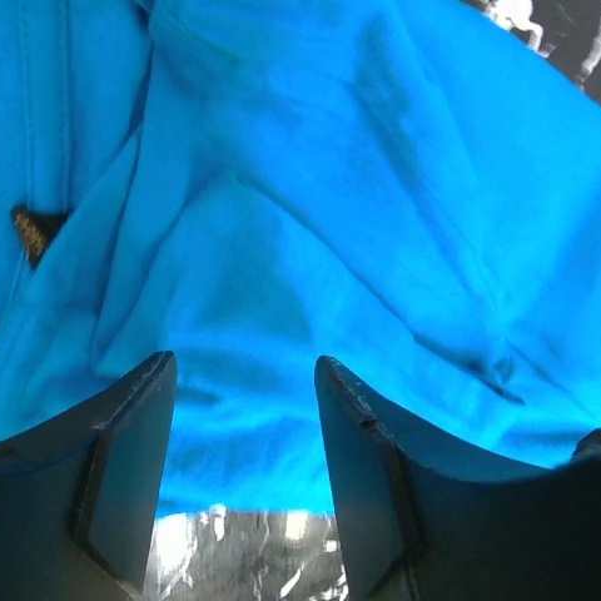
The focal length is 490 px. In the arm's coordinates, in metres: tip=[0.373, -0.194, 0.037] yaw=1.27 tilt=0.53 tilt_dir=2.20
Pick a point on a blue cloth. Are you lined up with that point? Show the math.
Blue cloth: at (364, 182)
Where the gripper would land: (229, 343)
Offset right in the picture ≈ 0.046 m
Offset up in the picture ≈ 0.050 m
Picture right, in the arm's axes = (cos(yaw), sin(yaw)) = (cos(1.27), sin(1.27)) = (0.296, 0.955)
Picture up, in the arm's axes = (-sin(yaw), cos(yaw)) = (-0.955, 0.296)
Move = offset right × picture right + offset up × picture up = 0.046 × (0.296, 0.955) + 0.050 × (-0.955, 0.296) = (-0.034, 0.059) m
New position = tip + move = (0.373, -0.194) + (-0.034, 0.059) = (0.339, -0.135) m
Length of the move = √((-0.034)² + 0.059²) = 0.068 m
Lined up (within 0.02 m)? 0.068 ≥ 0.02, so no
